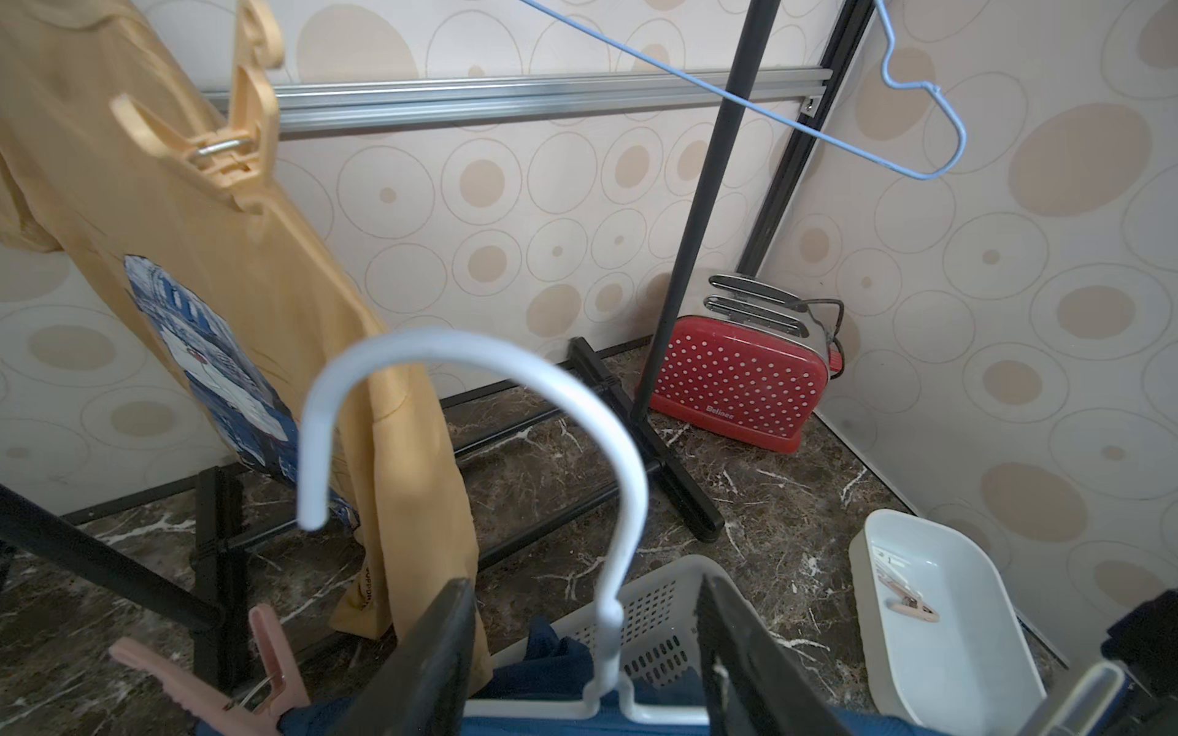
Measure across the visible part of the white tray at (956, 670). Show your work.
True span ~ 18.5 cm
Edge pixels: (861, 636), (1014, 612)
Span in the image = sqrt((1014 - 861)**2 + (636 - 612)**2) = 155 px
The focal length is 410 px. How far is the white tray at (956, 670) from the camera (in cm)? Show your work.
Depth = focal length * true span / span in the image = 410 * 18.5 / 155 = 48.9 cm
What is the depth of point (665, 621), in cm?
48.6
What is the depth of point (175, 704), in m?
0.412
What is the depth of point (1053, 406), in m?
0.518
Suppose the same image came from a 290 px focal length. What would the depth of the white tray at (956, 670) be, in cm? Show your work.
Depth = focal length * true span / span in the image = 290 * 18.5 / 155 = 34.6 cm
